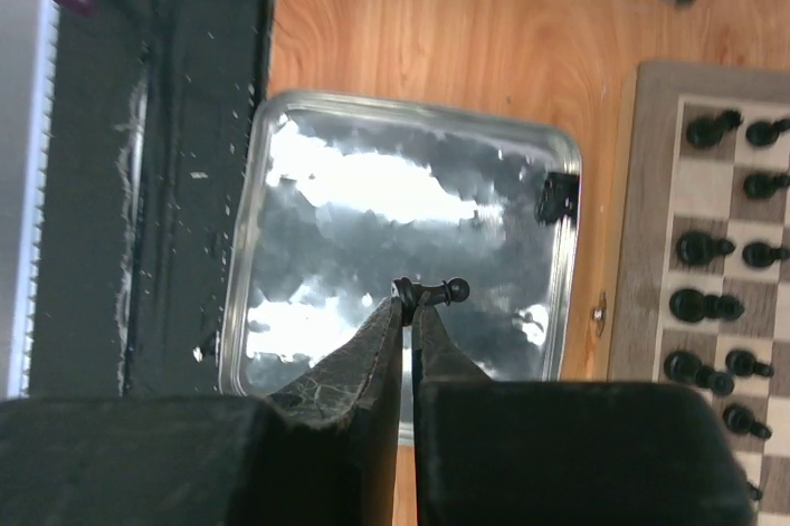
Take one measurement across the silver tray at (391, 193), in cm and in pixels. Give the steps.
Real span ≈ 19.5 cm
Opposite edges: (234, 238), (571, 277)
Span in pixels = √((571 - 234)² + (277 - 238)²) = 339 px
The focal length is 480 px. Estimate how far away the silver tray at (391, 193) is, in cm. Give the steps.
Distance from the camera = focal length · real span / span in pixels = 480 · 19.5 / 339 = 27.6 cm
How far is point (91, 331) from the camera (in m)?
0.28
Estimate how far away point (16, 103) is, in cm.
27.9
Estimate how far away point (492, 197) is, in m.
0.28
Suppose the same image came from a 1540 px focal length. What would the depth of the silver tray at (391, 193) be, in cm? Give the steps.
Distance from the camera = focal length · real span / span in pixels = 1540 · 19.5 / 339 = 88.6 cm
